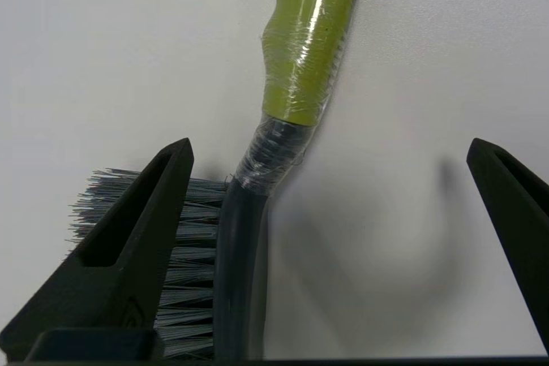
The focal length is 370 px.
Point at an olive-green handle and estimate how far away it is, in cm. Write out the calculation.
Position in the image: (303, 34)
Opposite edges: (265, 28), (339, 44)
Apparent size = √((339 - 265)² + (44 - 28)²) = 76 px
Real size ≈ 2.6 cm
Distance = focal length × real size / apparent size = 370 × 2.6 / 76 = 12.7 cm
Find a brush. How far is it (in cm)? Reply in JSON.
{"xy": [220, 249], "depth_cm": 13.7}
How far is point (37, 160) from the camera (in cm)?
18.6
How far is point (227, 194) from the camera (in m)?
0.138
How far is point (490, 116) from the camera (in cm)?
14.7
